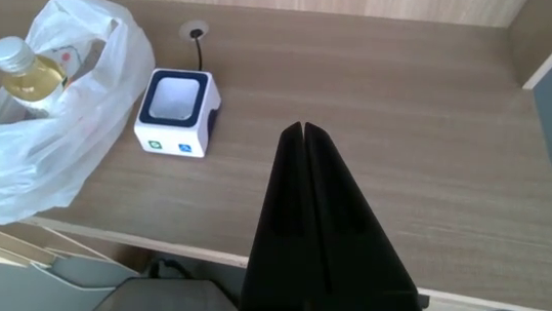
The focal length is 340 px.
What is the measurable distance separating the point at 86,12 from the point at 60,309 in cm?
102.2

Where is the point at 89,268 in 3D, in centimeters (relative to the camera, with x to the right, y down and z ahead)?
(-63.8, 38.5, 113.2)

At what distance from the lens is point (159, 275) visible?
1.091 m

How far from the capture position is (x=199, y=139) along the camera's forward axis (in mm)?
459

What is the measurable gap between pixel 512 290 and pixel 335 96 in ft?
1.139

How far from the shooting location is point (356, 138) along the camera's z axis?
503mm

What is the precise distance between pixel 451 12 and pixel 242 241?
0.539 meters

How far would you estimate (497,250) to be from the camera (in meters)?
0.422

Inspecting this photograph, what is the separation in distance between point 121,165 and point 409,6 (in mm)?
560

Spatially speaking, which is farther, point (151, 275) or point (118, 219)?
point (151, 275)

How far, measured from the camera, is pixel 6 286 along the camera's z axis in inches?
43.89

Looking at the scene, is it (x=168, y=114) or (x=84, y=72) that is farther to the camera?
(x=84, y=72)

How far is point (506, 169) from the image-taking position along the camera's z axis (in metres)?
0.474

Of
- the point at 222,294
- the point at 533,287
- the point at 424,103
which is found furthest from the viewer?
the point at 222,294

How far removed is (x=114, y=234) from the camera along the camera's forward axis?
0.451m

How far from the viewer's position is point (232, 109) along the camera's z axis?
537mm

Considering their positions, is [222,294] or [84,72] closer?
[84,72]

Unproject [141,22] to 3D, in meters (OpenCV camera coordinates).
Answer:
(-0.268, -0.266, 0.658)

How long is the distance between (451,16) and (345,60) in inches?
8.53

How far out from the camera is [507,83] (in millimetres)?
546

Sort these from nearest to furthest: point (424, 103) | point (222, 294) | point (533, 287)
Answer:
1. point (533, 287)
2. point (424, 103)
3. point (222, 294)

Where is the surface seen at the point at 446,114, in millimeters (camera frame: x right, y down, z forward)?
(264, -64, 520)

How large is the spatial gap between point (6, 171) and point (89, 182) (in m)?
0.112
